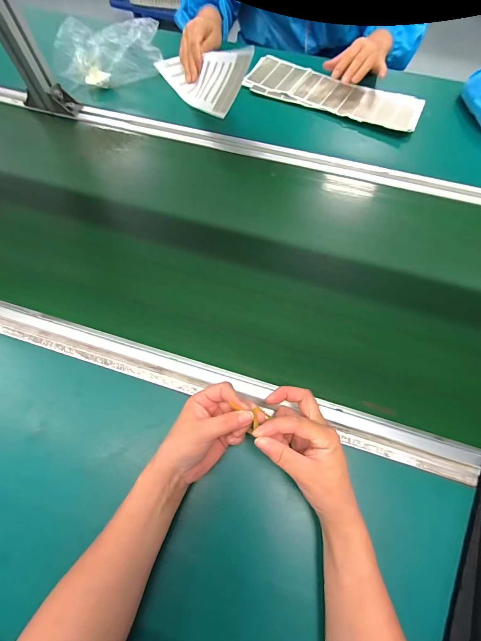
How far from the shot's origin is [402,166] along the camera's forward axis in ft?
1.980

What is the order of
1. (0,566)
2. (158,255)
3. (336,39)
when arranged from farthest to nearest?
(336,39), (158,255), (0,566)

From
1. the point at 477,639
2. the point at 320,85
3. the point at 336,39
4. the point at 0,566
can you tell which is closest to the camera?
the point at 477,639

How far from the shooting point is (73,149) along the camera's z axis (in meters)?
0.650

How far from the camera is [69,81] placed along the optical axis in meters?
0.663

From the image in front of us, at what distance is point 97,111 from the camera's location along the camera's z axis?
0.656m

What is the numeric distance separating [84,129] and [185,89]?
0.768 ft

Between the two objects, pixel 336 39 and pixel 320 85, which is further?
pixel 336 39

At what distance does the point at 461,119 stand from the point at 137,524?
0.886 meters

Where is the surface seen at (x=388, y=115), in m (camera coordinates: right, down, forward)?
(0.296, -0.410, 0.612)

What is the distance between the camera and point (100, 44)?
0.645 metres

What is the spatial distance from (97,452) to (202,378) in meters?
0.165

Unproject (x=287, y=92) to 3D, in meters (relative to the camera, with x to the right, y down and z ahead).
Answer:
(0.099, -0.477, 0.643)

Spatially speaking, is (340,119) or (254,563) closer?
(254,563)

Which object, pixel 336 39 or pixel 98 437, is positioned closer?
pixel 98 437

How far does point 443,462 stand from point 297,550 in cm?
20.5

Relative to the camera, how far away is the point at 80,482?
0.385m

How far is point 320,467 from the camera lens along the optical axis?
299 mm

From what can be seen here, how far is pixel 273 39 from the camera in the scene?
819 mm

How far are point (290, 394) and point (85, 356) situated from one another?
0.296 m

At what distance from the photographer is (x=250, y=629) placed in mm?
340

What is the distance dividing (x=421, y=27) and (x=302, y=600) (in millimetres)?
1104

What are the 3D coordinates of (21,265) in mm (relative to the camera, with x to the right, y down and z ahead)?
(-377, -95, 529)
